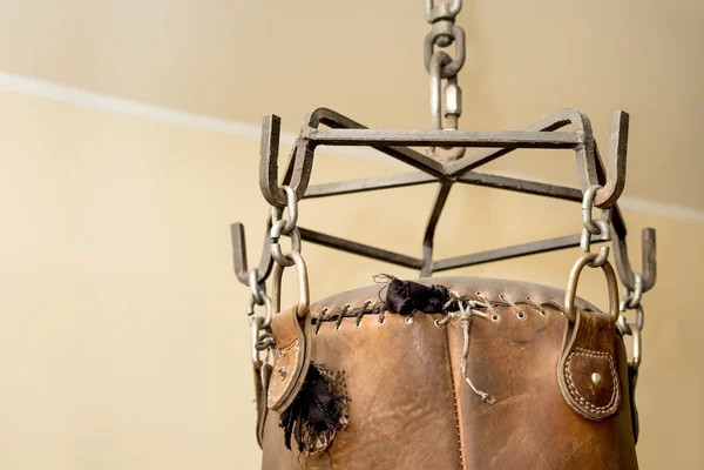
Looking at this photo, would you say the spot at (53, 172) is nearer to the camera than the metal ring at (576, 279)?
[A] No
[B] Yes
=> A
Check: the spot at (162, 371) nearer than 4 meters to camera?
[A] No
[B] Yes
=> B
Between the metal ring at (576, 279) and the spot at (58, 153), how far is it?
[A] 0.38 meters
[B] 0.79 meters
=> B
